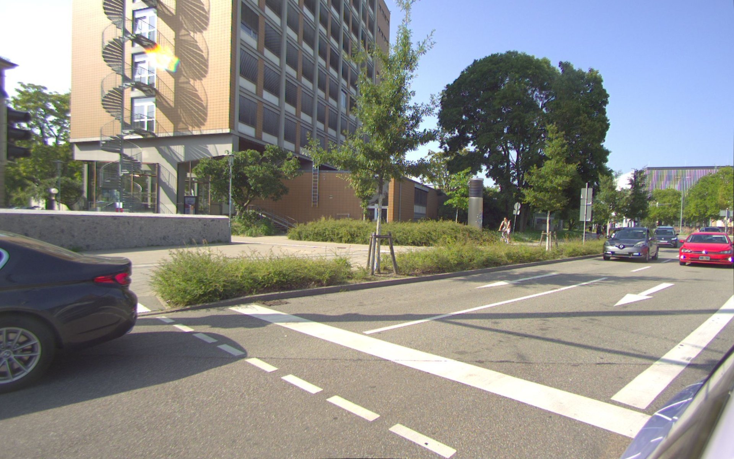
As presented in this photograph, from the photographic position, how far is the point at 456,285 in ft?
31.0

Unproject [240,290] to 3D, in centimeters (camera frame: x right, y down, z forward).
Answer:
(-252, 130, 788)

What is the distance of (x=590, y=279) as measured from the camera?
11.0 meters

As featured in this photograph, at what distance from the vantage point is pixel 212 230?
1831cm

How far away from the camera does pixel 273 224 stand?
1072 inches

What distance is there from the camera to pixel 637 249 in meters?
17.3

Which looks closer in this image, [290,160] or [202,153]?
[290,160]

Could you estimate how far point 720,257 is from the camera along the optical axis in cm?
1529

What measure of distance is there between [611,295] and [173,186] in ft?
104

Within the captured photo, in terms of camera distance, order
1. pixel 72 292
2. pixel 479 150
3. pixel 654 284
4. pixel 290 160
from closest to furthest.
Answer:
pixel 72 292, pixel 654 284, pixel 290 160, pixel 479 150

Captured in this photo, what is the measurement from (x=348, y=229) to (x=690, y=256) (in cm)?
1621

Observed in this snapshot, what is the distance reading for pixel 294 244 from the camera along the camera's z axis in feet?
65.6

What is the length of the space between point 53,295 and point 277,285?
16.6 feet

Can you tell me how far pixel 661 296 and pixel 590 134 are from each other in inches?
1170

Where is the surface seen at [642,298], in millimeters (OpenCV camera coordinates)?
(5898, 1480, 7981)

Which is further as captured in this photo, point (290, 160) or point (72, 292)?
point (290, 160)

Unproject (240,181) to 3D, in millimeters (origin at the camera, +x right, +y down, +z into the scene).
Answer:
(-8873, -3039, 27702)

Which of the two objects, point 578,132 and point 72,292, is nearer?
point 72,292

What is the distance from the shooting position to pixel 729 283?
408 inches

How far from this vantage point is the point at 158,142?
3191 cm

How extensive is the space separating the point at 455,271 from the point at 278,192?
19.2 m

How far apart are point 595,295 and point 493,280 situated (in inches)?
102

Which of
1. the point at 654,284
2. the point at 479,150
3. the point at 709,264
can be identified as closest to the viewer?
the point at 654,284
